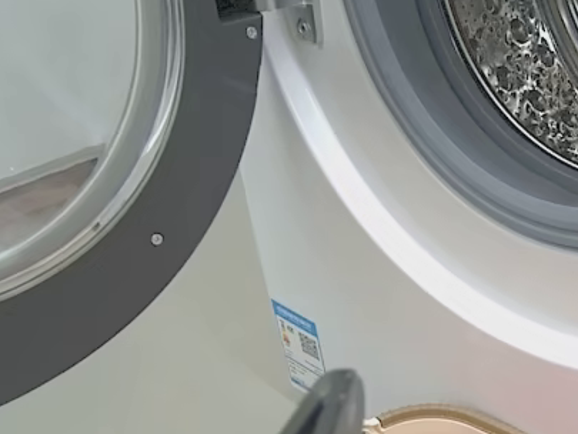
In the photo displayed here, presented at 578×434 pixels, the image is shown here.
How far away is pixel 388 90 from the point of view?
1.612 ft

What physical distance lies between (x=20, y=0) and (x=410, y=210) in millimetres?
254

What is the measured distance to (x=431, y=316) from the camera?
1.671 feet

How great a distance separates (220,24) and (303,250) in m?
0.188

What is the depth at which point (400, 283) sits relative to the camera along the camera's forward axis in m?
0.523

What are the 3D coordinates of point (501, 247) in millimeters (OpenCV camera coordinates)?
(138, 16, 457)

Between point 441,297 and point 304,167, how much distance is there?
0.148m

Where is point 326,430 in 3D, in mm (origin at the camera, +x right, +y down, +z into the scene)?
(4, 28, 93)

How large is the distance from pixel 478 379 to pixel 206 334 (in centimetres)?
49.2

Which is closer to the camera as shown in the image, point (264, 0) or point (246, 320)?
point (264, 0)

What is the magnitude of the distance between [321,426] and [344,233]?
46.2 cm

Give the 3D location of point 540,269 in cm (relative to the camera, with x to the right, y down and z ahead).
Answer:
(15.9, 2.9, 43.6)

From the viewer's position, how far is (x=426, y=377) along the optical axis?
0.549m

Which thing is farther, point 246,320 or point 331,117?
point 246,320

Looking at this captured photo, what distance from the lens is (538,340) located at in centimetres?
44.3

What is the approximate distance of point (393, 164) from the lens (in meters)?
0.516

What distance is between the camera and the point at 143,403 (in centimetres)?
81.7

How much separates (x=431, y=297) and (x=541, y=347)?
0.307ft

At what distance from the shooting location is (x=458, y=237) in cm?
48.4

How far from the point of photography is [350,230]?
549 mm
